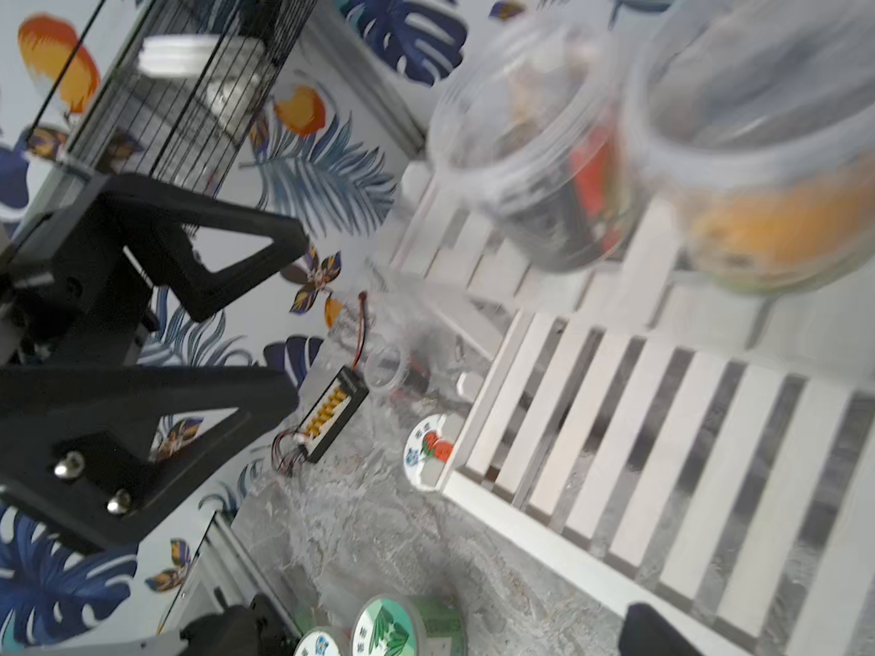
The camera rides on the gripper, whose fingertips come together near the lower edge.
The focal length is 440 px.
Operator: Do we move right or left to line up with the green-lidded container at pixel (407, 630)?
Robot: My answer: left.
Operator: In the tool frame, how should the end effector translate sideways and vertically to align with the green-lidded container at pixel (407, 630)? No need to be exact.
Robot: Shift 0.03 meters left and 0.27 meters down.
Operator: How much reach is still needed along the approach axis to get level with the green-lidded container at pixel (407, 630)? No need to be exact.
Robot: 0.20 meters forward.
